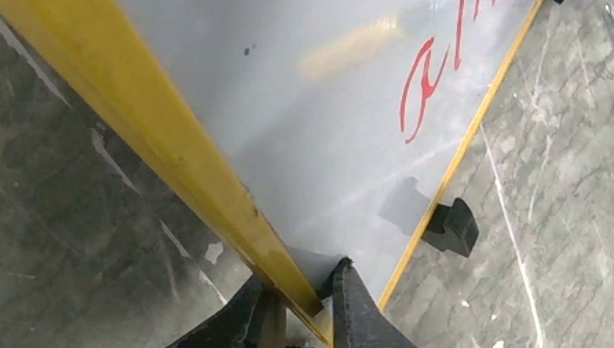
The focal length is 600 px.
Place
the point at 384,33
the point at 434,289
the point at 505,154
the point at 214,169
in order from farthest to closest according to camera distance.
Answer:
the point at 505,154 → the point at 434,289 → the point at 384,33 → the point at 214,169

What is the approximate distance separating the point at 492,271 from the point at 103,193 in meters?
0.176

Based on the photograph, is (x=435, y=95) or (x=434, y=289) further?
(x=434, y=289)

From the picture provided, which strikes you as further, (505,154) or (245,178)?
(505,154)

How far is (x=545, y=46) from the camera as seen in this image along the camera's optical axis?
303mm

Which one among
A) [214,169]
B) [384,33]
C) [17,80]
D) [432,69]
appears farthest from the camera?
[17,80]

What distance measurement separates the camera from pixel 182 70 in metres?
0.067

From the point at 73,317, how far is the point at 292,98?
0.159 meters

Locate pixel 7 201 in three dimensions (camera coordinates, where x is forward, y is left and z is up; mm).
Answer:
(209, 103, -10)

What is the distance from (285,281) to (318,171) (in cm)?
2.4

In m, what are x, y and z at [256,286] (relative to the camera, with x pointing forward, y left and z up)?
(0.120, 0.010, -0.023)

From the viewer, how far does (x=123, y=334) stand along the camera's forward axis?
21.7 cm

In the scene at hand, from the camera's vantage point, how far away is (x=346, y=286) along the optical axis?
0.119 m

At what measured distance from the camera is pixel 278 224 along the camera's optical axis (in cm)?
10.3

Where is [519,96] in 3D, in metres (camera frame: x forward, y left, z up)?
(0.293, -0.106, 0.038)

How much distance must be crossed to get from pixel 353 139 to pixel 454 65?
0.063 m

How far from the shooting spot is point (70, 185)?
0.217 meters

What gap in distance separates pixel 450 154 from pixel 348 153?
11.1 centimetres

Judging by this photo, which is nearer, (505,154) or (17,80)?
(17,80)

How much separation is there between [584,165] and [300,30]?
10.37 inches

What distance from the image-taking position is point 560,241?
29.3 cm

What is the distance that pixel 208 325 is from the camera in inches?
3.95

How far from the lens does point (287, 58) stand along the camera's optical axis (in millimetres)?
84
